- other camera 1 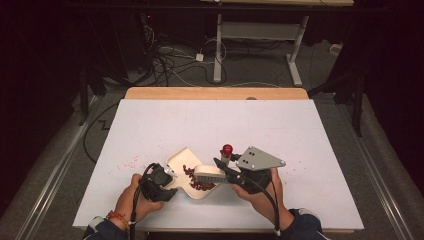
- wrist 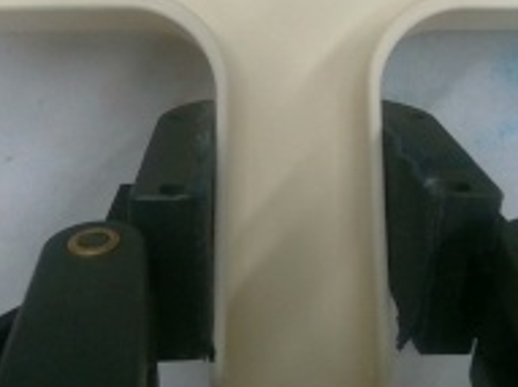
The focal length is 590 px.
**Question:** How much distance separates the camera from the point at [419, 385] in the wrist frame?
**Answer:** 10.4 cm

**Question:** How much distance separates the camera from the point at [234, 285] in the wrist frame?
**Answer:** 10.0 cm

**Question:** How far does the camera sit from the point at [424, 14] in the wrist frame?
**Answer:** 8.9 cm

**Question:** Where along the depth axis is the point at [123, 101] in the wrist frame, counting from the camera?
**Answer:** 11.4 cm

